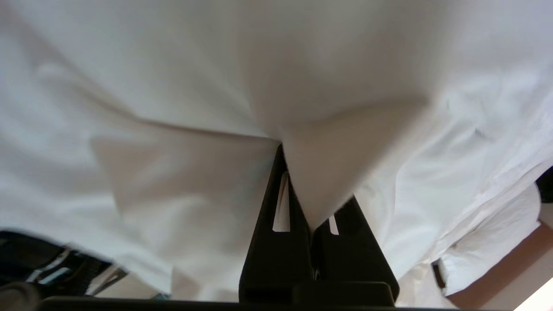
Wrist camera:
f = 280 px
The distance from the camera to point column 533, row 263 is 119 centimeters.
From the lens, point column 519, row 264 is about 121 centimeters away.
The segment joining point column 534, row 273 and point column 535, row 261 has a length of 5 centimeters.
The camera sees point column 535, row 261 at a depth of 119 centimeters.
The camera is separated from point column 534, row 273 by 118 centimeters.
